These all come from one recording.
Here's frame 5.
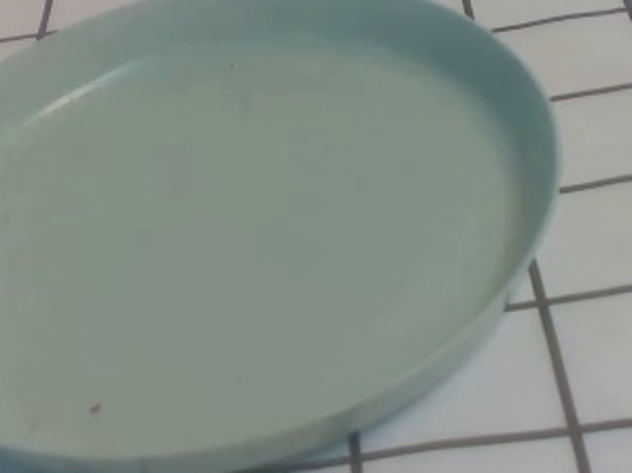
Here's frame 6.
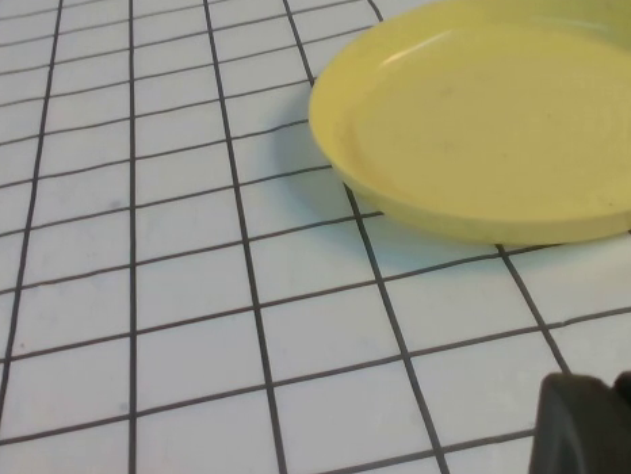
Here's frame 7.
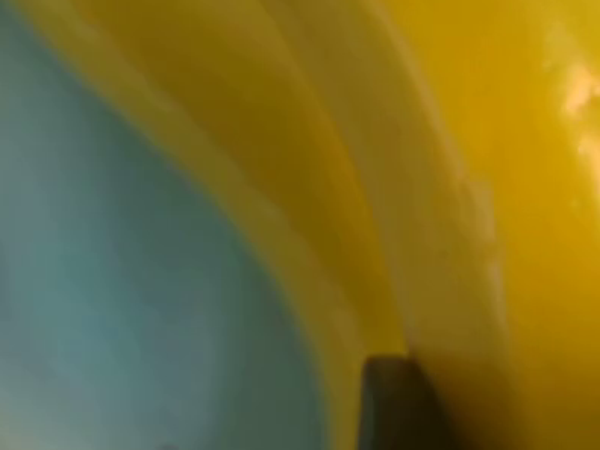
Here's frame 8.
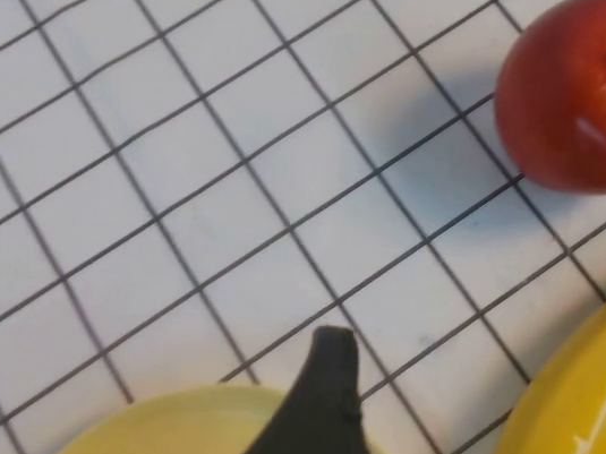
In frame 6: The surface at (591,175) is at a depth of 0.336 m.
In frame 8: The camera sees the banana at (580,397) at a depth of 0.255 m.
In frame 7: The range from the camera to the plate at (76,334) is 0.202 m.
